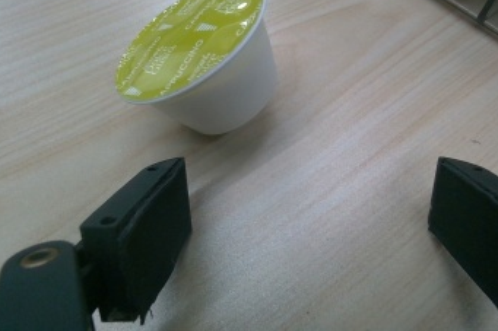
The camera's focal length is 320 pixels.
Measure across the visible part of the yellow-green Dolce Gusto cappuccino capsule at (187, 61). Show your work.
Physical size ≈ 4.8 cm
Edges: (117, 72), (270, 50)
Size in pixels = √((270 − 117)² + (72 − 50)²) = 155 px
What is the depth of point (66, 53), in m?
0.140
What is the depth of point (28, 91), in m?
0.129
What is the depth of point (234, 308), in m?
0.091
